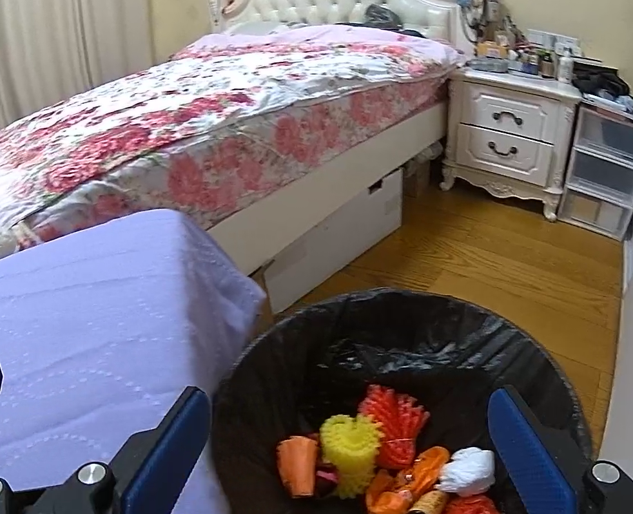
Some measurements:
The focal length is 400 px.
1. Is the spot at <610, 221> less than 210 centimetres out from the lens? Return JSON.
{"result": true}
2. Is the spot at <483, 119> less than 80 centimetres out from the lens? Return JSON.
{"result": false}
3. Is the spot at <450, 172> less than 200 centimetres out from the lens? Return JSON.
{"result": true}
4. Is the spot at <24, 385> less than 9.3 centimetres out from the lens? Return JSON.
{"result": false}
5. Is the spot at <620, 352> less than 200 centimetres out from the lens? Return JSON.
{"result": true}
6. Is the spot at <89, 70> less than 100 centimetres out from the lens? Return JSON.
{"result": false}
